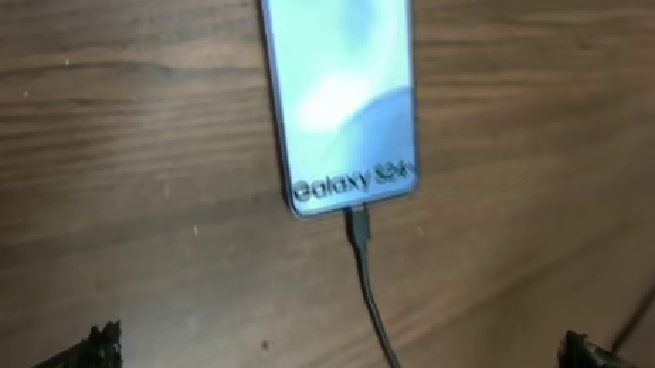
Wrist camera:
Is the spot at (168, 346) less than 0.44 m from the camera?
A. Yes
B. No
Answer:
A
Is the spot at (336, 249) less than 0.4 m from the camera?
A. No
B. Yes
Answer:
B
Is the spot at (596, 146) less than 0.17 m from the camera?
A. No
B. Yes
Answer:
A
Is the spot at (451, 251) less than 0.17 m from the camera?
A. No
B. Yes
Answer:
A
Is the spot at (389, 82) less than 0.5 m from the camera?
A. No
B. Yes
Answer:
B
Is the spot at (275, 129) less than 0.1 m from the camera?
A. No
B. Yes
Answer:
A
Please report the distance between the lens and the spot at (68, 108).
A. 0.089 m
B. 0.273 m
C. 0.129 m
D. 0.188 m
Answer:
D
